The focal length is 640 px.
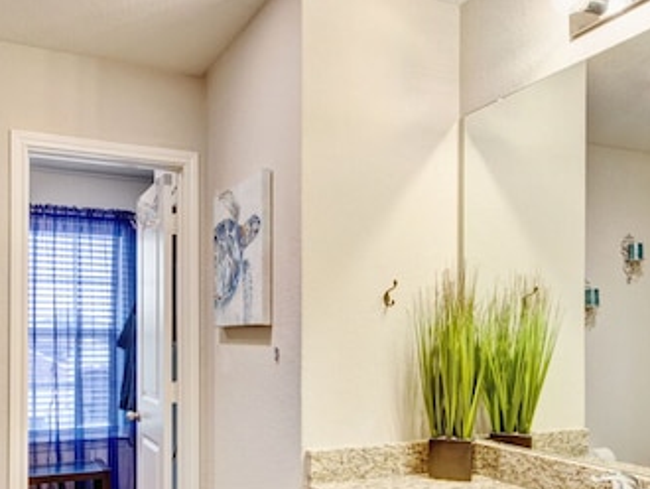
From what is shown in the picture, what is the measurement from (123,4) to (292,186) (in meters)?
0.92

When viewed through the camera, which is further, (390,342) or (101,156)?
(101,156)

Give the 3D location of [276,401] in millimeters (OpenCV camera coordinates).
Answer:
(-161, 522, 2070)

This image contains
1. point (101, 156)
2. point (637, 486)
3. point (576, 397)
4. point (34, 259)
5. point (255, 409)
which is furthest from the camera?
point (34, 259)

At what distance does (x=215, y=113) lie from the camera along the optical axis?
281 cm

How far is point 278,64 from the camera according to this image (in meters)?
2.22

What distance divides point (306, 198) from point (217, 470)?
4.20ft

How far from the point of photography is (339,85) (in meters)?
2.11

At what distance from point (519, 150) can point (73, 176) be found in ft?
11.3

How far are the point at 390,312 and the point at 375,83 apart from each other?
74cm

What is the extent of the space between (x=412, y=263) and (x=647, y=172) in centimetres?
73

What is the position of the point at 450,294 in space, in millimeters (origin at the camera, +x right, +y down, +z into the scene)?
(418, 177, 2164)

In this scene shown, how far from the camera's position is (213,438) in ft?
8.65

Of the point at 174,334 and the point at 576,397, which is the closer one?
the point at 576,397

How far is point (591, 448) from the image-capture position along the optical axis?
5.85 ft

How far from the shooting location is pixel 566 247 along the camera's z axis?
6.50 feet

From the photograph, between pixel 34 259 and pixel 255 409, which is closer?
pixel 255 409

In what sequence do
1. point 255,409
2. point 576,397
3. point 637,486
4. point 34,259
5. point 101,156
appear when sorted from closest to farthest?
1. point 637,486
2. point 576,397
3. point 255,409
4. point 101,156
5. point 34,259

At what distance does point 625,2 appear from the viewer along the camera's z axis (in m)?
1.78

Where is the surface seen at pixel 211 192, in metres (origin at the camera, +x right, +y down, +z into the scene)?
(-0.49, -0.21, 2.80)

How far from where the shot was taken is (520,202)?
7.02 feet

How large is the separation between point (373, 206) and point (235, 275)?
1.95 feet

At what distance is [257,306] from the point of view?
2.18m
